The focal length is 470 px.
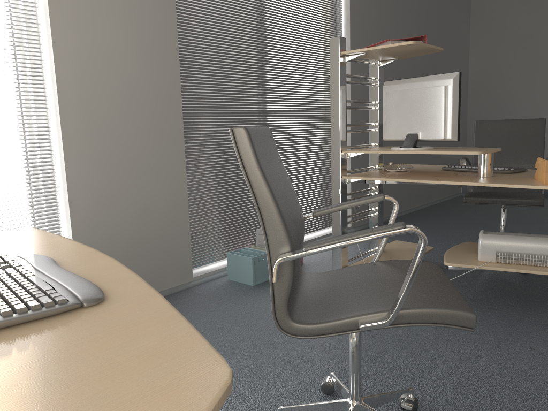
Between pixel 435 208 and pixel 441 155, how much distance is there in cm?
84

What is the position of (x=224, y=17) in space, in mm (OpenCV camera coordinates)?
(-349, -1328, 3351)

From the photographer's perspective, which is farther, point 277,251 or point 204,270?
point 204,270

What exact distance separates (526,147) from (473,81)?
360 cm

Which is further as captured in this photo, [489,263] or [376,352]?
[489,263]

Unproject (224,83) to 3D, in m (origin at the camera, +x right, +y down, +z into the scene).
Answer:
(-0.36, -0.88, 3.41)

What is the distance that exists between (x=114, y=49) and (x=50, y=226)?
3.46ft

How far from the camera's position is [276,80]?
3.81 m

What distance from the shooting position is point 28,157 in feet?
8.34

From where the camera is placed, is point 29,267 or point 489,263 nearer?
point 29,267

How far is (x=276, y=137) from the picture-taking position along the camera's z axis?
3869 millimetres

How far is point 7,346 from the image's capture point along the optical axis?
0.71m

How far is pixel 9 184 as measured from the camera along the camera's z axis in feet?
7.79

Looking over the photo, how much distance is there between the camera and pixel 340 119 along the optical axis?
290 centimetres

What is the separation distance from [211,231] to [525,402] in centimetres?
223

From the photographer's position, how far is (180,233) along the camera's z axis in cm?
313

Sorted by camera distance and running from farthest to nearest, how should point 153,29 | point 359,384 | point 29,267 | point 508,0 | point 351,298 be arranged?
point 508,0 > point 153,29 > point 359,384 > point 351,298 > point 29,267

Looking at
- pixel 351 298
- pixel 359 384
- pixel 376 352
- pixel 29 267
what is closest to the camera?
pixel 29 267

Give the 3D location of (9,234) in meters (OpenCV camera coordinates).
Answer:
(-0.85, 0.09, 1.52)

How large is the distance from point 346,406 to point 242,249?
6.17 feet

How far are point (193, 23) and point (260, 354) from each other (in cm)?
218

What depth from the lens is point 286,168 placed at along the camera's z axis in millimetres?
3995

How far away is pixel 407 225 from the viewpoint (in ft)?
4.03
